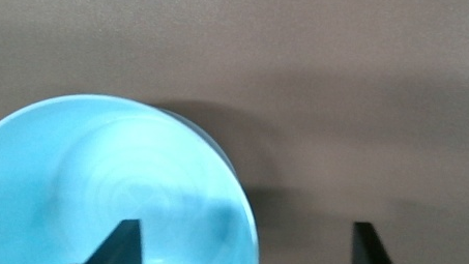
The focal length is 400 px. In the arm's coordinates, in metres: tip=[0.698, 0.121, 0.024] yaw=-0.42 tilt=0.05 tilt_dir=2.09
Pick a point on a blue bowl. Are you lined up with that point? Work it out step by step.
Blue bowl: at (67, 189)
Going straight down, the gripper lands at: (250, 234)
Offset right in the image ~ -0.086 m
Offset up in the image ~ 0.013 m
Image right, in the arm's axes = (cos(yaw), sin(yaw)) = (cos(-0.42), sin(-0.42)) = (0.913, -0.408)
Image up, in the arm's axes = (-sin(yaw), cos(yaw)) = (0.408, 0.913)
Move = offset right * image right + offset up * image up = -0.086 * (0.913, -0.408) + 0.013 * (0.408, 0.913) = (-0.073, 0.047) m
Goal = tip + move = (0.698, 0.121) + (-0.073, 0.047) = (0.625, 0.168) m
Distance to move = sqrt((-0.073)**2 + 0.047**2) = 0.087 m
Lined up (within 0.02 m)? 0.087 >= 0.02, so no
